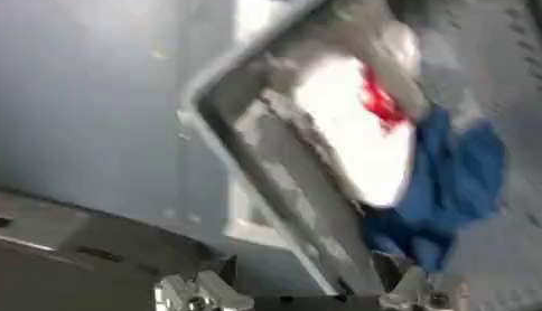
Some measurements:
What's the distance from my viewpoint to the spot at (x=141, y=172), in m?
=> about 0.470 m
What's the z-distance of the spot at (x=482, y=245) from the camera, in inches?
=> about 15.8 in
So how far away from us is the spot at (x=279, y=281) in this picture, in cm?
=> about 48.7 cm
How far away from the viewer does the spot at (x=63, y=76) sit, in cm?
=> about 44.4 cm
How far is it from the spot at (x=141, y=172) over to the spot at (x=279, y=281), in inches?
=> about 9.0 in
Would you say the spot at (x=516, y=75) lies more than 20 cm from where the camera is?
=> yes
